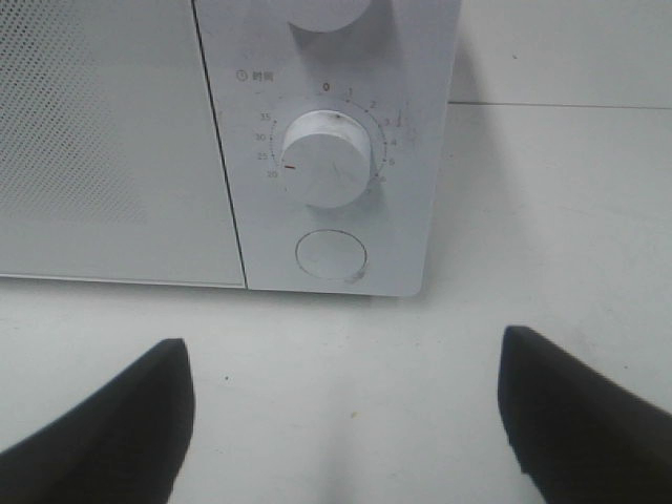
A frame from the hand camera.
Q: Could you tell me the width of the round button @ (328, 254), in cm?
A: 3.5
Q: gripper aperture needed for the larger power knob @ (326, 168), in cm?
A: 3.5
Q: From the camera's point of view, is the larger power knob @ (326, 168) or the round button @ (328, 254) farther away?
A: round button
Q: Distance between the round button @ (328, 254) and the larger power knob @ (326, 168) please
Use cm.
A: 6.4
